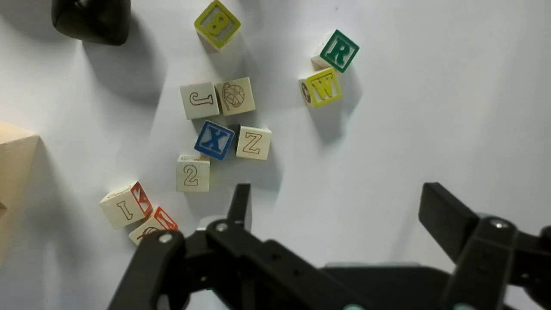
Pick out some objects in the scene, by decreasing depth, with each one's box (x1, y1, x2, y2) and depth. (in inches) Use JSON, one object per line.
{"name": "wooden letter block", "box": [129, 207, 178, 245], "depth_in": 12.0}
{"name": "wooden letter block", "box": [299, 68, 342, 107], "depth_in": 11.8}
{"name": "wooden letter block", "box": [236, 126, 272, 160], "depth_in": 11.8}
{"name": "wooden letter block", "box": [176, 155, 210, 192], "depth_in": 11.6}
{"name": "wooden letter block", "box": [311, 30, 359, 73], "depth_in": 11.6}
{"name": "wooden letter block", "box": [195, 121, 235, 160], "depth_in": 11.5}
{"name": "wooden letter block", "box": [99, 182, 152, 229], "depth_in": 11.4}
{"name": "wooden letter block", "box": [216, 77, 255, 116], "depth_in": 11.3}
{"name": "wooden letter block", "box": [180, 82, 220, 120], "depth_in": 11.1}
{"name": "wooden letter block", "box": [195, 0, 241, 50], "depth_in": 10.7}
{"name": "wooden letter block", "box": [0, 123, 39, 264], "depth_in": 10.3}
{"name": "black glossy object", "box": [52, 0, 131, 45], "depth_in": 9.9}

